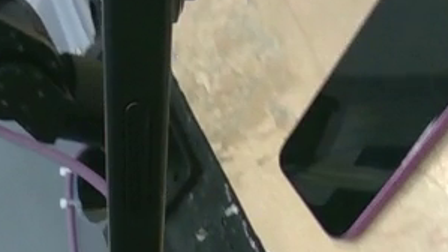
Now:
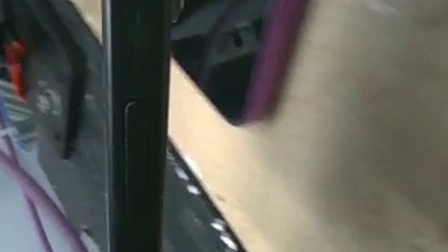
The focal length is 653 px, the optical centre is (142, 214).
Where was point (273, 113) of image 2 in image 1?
[359, 238]
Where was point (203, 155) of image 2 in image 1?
out of view
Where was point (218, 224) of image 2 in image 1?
out of view
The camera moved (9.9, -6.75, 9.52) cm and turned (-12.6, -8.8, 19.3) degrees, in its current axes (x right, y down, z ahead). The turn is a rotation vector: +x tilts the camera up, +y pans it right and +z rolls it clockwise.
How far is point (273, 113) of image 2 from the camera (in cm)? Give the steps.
Match in image 1: (359, 238)
Lens distortion: small
Without the rotation = (359, 238) rotated by (12.6, 8.8, -19.3) degrees = (454, -7)
Disparity in x = 454 − 273 = 181 px
Pixels from centre = 454 − 142 = 312 px
Depth = (focal length × move right − pixels from centre × move ahead) / disparity = (653 × 9.9 − 312 × 9.52) / 181 = (6464.7 − 2970.24) / 181 = 3494.46 / 181 = 19.3 cm
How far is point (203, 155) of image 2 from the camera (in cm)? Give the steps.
Match in image 1: out of view, so can't triangulate
Depth by eye ≈ 23.6 cm
